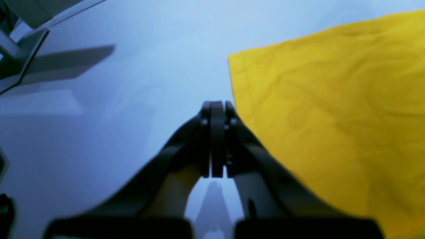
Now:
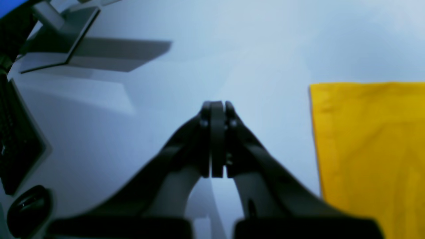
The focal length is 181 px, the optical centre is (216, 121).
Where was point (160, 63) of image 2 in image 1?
[105, 65]
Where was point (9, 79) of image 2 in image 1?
out of view
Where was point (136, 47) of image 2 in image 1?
[82, 56]
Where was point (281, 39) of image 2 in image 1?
[204, 25]
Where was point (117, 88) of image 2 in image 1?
[65, 94]
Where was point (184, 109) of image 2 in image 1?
[126, 98]
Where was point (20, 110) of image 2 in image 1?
out of view
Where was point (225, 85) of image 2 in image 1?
[161, 70]
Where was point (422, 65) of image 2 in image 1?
[307, 24]
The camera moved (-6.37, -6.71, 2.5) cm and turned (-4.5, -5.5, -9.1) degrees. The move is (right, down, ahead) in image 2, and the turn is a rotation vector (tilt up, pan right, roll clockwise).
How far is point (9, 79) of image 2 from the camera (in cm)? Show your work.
Match in image 1: out of view, so can't triangulate
Depth ≈ 63.1 cm
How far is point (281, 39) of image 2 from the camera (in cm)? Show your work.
Match in image 1: (204, 25)
Lens distortion: small
Corrected for the turn = (204, 25) rotated by (4.5, 5.5, 9.1) degrees = (238, 6)
Shift in x = 238 - 281 = -43 px
Pixels from centre = 238 - 216 = 22 px
Depth = (focal length * move right - pixels from centre * move ahead) / shift = (181 * (-6.37) - 22 * 2.5) / (-43) = (-1152.97 - 55) / (-43) = -1207.97 / (-43) = 28.1 cm
